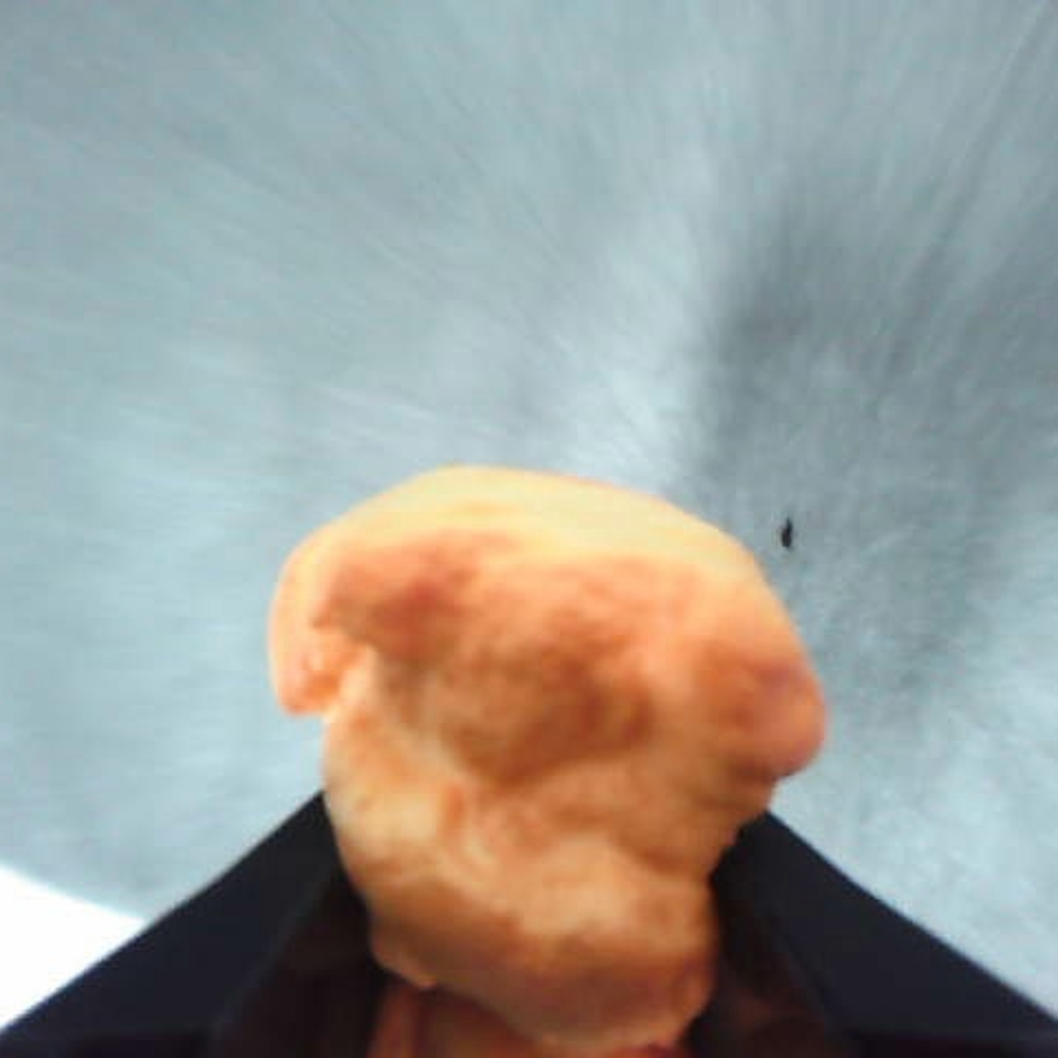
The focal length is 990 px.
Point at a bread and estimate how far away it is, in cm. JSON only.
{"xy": [547, 772], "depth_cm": 7.9}
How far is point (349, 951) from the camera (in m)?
0.093
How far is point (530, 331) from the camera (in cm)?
19.6
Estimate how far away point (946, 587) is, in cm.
18.2
